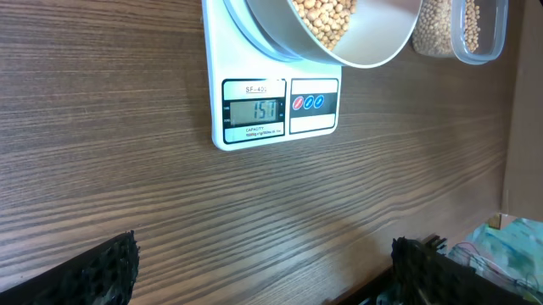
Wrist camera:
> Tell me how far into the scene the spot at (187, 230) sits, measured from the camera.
244 mm
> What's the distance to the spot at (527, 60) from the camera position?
695 mm
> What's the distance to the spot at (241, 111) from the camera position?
239 mm
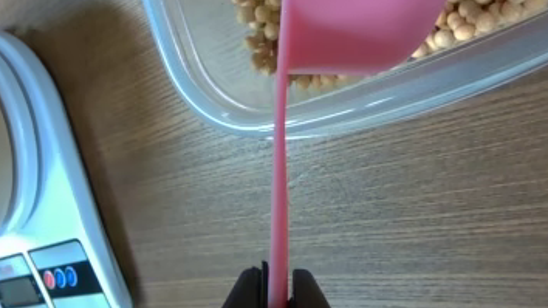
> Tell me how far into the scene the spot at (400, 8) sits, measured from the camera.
98 mm
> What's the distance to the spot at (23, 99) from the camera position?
311 mm
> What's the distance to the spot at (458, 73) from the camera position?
130 mm
